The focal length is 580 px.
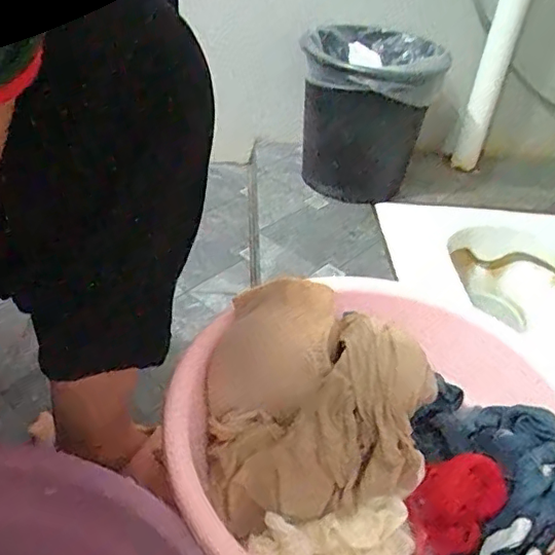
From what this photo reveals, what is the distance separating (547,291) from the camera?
99.1 centimetres

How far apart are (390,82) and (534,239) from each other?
0.376 meters

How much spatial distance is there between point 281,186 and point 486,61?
45.3 centimetres

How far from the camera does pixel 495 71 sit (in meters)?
1.086

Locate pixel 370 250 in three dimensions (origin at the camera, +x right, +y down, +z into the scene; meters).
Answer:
(0.150, -0.044, 0.933)

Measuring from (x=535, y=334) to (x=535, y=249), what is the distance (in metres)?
0.151

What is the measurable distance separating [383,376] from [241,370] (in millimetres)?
129

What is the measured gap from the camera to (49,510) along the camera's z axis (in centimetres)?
43.1

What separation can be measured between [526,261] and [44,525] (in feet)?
2.761

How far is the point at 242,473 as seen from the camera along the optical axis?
47.5 cm

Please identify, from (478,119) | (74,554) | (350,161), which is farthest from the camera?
(478,119)

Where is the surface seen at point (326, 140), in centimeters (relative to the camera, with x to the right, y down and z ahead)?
(8.5, -24.0, 101.0)

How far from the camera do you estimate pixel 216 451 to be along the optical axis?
0.491 meters

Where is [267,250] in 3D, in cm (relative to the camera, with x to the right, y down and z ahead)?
(-1.5, -4.3, 90.9)

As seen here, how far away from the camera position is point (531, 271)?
3.255 ft

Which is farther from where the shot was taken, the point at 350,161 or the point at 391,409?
the point at 350,161

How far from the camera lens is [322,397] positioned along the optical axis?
0.457 metres

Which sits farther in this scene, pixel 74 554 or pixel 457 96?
pixel 457 96

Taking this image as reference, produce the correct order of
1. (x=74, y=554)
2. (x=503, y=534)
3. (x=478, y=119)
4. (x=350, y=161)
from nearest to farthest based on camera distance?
(x=74, y=554)
(x=503, y=534)
(x=350, y=161)
(x=478, y=119)

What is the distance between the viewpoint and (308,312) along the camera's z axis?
0.490m

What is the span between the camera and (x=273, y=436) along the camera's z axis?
0.476 metres

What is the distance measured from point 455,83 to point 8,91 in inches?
40.51

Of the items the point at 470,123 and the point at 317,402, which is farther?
the point at 470,123
